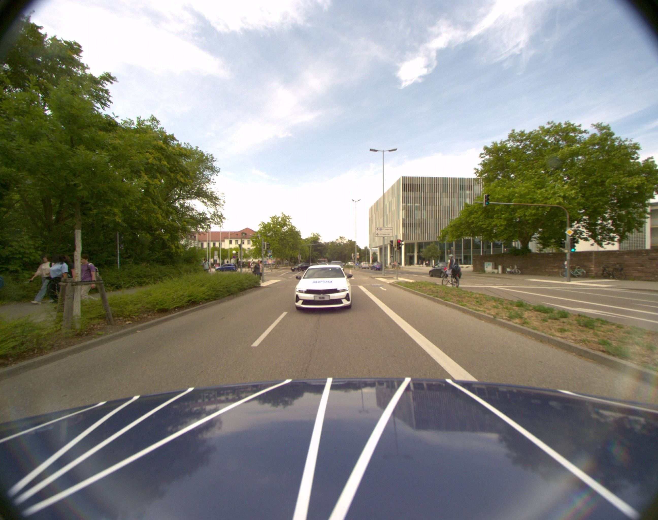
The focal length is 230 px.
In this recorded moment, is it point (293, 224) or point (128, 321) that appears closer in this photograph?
point (128, 321)

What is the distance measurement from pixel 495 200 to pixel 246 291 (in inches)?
925

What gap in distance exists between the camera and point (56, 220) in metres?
13.4

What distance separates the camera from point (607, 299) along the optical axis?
9857mm

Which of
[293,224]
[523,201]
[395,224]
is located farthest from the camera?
[395,224]

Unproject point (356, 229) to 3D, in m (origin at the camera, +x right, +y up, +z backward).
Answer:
(5.39, 6.90, -48.34)

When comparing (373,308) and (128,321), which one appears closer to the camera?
(128,321)

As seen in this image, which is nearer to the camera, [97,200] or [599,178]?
[97,200]

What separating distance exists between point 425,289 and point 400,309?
4971 millimetres

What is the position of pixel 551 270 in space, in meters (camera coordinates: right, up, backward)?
(21.33, -0.76, -22.31)

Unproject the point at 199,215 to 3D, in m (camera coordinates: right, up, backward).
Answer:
(-15.80, 5.67, -27.91)

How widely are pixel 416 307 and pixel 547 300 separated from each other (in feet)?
19.8

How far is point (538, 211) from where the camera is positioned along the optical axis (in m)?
19.2

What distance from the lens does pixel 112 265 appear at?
12873 millimetres

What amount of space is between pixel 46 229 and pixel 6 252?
5892mm

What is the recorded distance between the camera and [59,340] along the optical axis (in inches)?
163

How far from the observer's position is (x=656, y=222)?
4137cm

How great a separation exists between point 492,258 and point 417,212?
46178 millimetres

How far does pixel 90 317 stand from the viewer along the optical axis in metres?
5.08

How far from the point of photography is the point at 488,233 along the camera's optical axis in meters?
25.1

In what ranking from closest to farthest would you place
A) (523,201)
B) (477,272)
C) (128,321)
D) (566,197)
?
(128,321)
(566,197)
(523,201)
(477,272)

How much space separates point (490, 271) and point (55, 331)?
116ft

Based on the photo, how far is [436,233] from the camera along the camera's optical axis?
237 feet
